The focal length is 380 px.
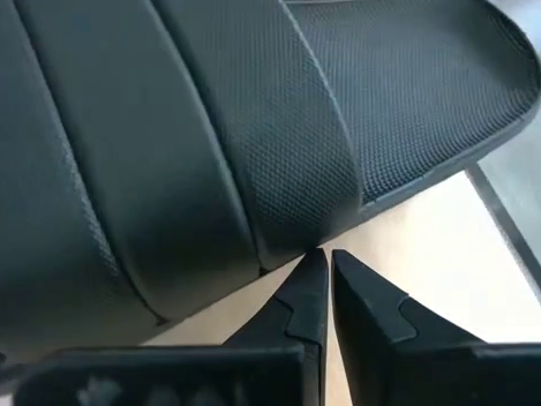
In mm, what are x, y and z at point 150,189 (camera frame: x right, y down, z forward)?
(-26, -3, 85)

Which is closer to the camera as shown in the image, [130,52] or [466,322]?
[130,52]

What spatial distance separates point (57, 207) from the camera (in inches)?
3.23

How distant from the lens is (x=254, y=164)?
0.087 metres

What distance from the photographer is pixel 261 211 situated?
0.293 ft

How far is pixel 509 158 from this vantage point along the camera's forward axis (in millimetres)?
1476

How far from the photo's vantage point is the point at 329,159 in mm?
91

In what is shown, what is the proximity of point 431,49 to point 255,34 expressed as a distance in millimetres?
95

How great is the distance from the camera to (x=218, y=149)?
86 mm

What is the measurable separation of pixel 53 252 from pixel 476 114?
138 millimetres

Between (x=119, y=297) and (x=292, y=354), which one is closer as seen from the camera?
(x=292, y=354)

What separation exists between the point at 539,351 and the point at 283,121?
6.8 centimetres

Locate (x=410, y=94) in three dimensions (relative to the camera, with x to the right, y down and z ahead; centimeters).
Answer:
(5.2, -4.0, 13.5)

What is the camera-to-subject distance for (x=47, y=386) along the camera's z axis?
1.51 inches

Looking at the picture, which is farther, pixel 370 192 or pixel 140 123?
pixel 370 192

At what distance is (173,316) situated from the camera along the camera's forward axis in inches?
3.90

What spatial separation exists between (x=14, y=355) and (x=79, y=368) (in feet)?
0.224

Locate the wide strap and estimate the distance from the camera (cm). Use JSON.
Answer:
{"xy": [282, 241], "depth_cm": 9.5}
